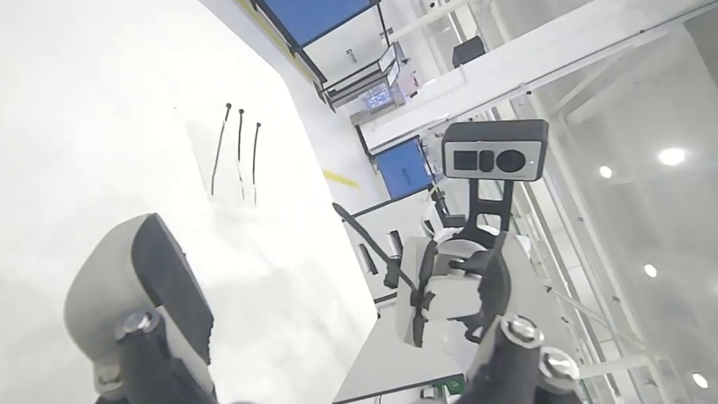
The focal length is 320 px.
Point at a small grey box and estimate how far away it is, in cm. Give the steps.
Pixel: (475, 148)
Edges: (493, 178), (495, 121)
Size in the image = √((495 − 493)² + (178 − 121)²) = 57 px
True size ≈ 4.3 cm
Depth = focal length × true size ÷ size in the image = 320 × 4.3 ÷ 57 = 24.1 cm
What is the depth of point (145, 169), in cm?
26.7
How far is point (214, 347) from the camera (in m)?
0.26
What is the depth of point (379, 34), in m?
3.26
